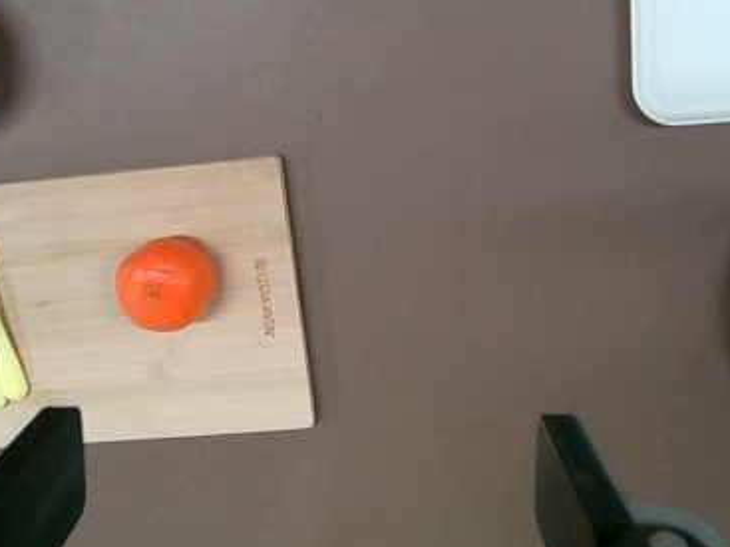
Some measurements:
Prompt: Real dimensions only: which is smaller, the orange near (x=166, y=281) or the cutting board near (x=231, y=374)?
A. the cutting board
B. the orange
Response: B.

Prompt: in the photo, does the orange near (x=166, y=281) have to go down or up to get to the cutting board near (x=231, y=374)?
A. up
B. down
Response: B.

